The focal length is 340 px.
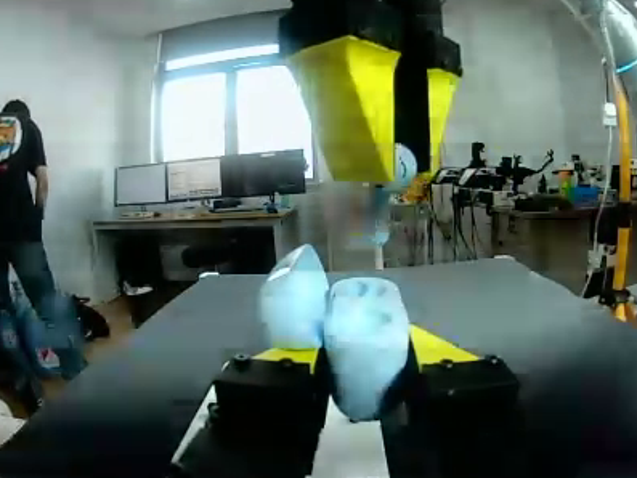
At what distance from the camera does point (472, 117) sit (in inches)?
97.19

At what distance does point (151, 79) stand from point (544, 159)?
374.8cm

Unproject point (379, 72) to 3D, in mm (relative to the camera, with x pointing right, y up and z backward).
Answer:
(13, 38, -69)

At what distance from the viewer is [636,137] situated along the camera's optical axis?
2.050 meters

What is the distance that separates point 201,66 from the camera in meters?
2.786

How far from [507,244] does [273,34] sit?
2555 mm

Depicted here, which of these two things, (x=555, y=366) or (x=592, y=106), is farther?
(x=592, y=106)

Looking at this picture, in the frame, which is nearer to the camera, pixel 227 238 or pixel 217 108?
pixel 227 238

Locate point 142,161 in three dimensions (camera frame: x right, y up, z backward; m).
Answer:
(-1.697, 0.679, -2.837)

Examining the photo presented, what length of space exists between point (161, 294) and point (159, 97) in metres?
1.822

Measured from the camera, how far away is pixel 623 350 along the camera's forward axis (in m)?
0.241

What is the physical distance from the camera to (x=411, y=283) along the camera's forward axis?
1.960 ft

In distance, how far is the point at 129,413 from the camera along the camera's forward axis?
0.848 ft

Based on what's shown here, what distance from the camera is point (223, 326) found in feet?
1.540

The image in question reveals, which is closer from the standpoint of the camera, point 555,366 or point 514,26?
point 555,366

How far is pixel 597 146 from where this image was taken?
7.440 ft

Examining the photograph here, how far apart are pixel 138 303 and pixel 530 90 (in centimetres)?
352.0

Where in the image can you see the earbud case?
(353, 329)
